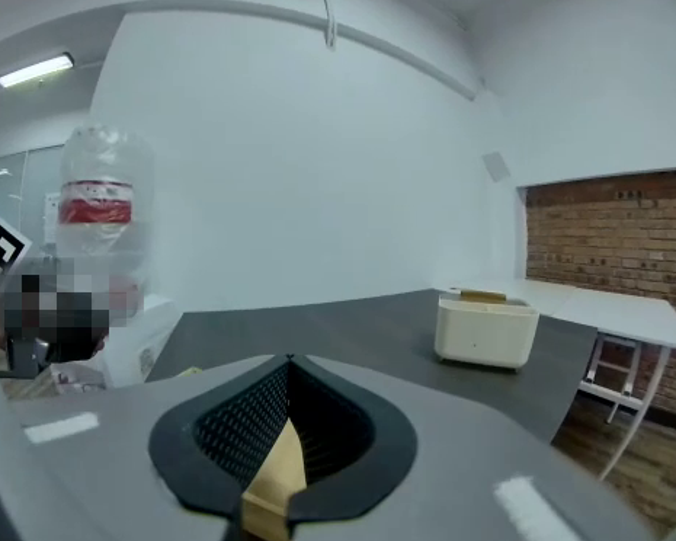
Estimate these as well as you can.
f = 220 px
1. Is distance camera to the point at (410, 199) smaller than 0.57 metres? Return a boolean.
False
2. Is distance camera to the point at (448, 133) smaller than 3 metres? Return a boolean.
True
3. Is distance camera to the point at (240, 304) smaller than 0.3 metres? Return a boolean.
False
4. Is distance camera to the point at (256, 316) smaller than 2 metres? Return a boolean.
True
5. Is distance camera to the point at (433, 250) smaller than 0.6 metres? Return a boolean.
False
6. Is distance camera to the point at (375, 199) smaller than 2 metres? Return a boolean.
True
